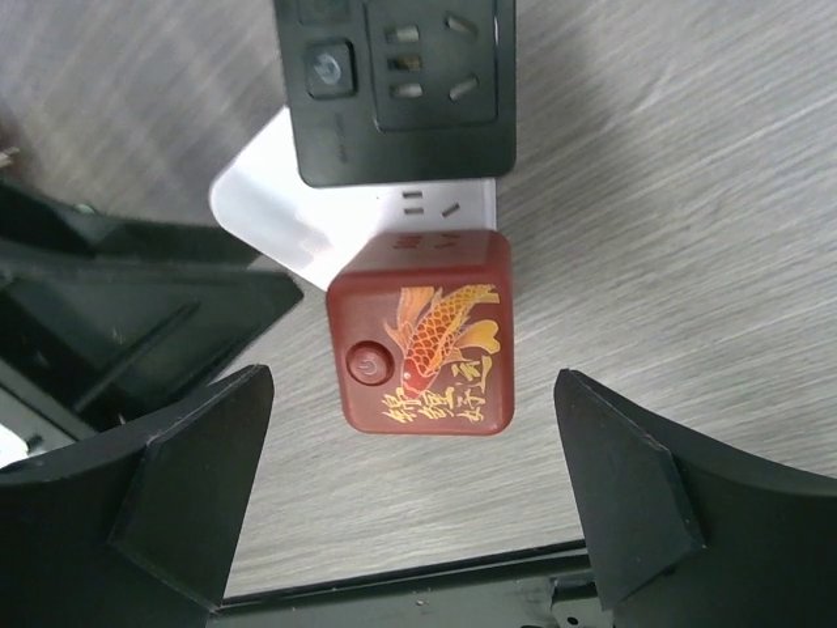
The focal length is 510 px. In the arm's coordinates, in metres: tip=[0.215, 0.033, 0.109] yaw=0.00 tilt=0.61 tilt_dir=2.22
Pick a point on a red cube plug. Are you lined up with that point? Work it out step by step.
Red cube plug: pixel (425, 334)
Spot straight below the gripper: (418, 366)
Offset right in the picture ≈ 0.002 m
Offset up in the picture ≈ 0.011 m
Picture right, in the arm's axes = (cos(yaw), sin(yaw)) = (cos(0.00), sin(0.00)) = (1.000, 0.000)
Picture up, in the arm's axes = (-sin(yaw), cos(yaw)) = (0.000, 1.000)
Move = offset right · picture right + offset up · picture up = 0.002 · (1.000, 0.000) + 0.011 · (0.000, 1.000) = (0.002, 0.011) m
Target = tip + move = (0.215, 0.033) + (0.002, 0.011) = (0.217, 0.044) m
Length of the move = √(0.002² + 0.011²) = 0.011 m
Lined up (within 0.02 m)? 0.011 < 0.02, so yes
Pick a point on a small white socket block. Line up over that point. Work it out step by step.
Small white socket block: pixel (281, 209)
Spot straight below the gripper: (418, 366)
Offset right in the picture ≈ -0.082 m
Offset up in the picture ≈ 0.032 m
Picture right, in the arm's axes = (cos(yaw), sin(yaw)) = (cos(0.00), sin(0.00)) = (1.000, 0.000)
Picture up, in the arm's axes = (-sin(yaw), cos(yaw)) = (0.000, 1.000)
Move = offset right · picture right + offset up · picture up = -0.082 · (1.000, 0.000) + 0.032 · (0.000, 1.000) = (-0.082, 0.032) m
Target = tip + move = (0.215, 0.033) + (-0.082, 0.032) = (0.133, 0.065) m
Length of the move = √((-0.082)² + 0.032²) = 0.088 m
Lined up before moving (within 0.02 m)? 0.088 ≥ 0.02, so no
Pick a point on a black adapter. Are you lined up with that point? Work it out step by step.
Black adapter: pixel (400, 85)
Spot straight below the gripper: (418, 366)
Offset right in the picture ≈ -0.004 m
Offset up in the picture ≈ 0.078 m
Picture right, in the arm's axes = (cos(yaw), sin(yaw)) = (cos(0.00), sin(0.00)) = (1.000, 0.000)
Picture up, in the arm's axes = (-sin(yaw), cos(yaw)) = (0.000, 1.000)
Move = offset right · picture right + offset up · picture up = -0.004 · (1.000, 0.000) + 0.078 · (0.000, 1.000) = (-0.004, 0.078) m
Target = tip + move = (0.215, 0.033) + (-0.004, 0.078) = (0.211, 0.111) m
Length of the move = √((-0.004)² + 0.078²) = 0.078 m
Lined up (within 0.02 m)? 0.078 ≥ 0.02, so no
